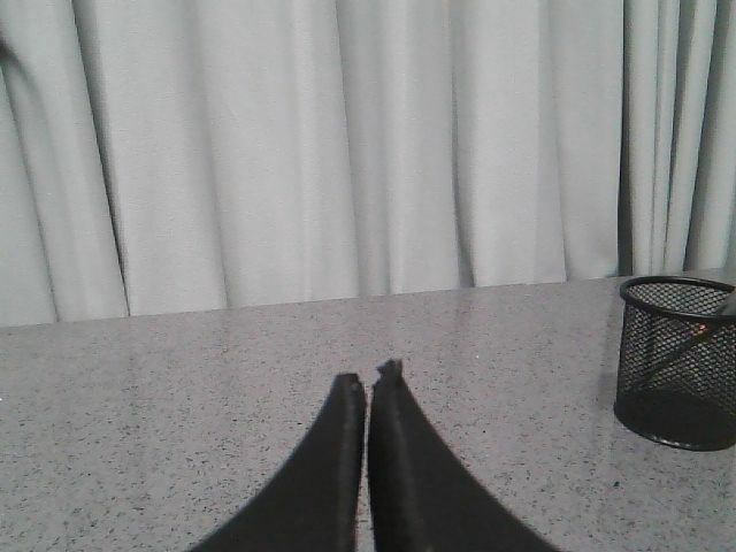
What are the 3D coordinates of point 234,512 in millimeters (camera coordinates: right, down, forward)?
(-77, 149, 329)

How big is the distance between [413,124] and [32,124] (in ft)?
1.26

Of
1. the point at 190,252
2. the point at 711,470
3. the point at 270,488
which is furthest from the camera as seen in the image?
the point at 190,252

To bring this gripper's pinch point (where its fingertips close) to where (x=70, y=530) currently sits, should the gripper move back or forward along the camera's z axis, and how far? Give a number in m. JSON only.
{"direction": "forward", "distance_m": 0.199}

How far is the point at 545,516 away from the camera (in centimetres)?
32.6

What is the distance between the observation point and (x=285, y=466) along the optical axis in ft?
0.26

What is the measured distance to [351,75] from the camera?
64.6 centimetres

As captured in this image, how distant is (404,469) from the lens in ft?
0.26

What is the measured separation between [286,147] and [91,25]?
0.707ft

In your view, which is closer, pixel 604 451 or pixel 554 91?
pixel 604 451

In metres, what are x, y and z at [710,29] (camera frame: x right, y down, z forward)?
(0.429, -0.281, 0.718)

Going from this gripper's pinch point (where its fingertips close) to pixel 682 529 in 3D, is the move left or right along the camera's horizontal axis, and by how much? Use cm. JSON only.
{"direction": "right", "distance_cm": 17.3}

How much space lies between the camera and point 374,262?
704 mm

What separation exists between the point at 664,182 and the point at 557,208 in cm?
16.3

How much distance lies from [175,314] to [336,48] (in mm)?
339

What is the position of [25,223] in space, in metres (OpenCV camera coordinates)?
(-0.338, -0.029, 0.565)

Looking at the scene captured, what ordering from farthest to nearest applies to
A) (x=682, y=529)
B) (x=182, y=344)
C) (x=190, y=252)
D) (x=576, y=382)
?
1. (x=190, y=252)
2. (x=182, y=344)
3. (x=576, y=382)
4. (x=682, y=529)

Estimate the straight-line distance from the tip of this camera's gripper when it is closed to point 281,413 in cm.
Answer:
33.7

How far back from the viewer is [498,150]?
688mm

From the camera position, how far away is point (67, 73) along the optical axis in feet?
1.75

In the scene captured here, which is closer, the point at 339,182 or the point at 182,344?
the point at 182,344

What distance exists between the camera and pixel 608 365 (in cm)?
51.2

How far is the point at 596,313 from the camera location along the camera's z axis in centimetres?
63.5

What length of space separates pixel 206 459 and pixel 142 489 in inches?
1.68

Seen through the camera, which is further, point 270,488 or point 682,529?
point 682,529

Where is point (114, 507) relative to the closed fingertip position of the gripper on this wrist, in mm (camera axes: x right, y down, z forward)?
(-148, 115, 217)

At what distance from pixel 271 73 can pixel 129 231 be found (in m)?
0.22
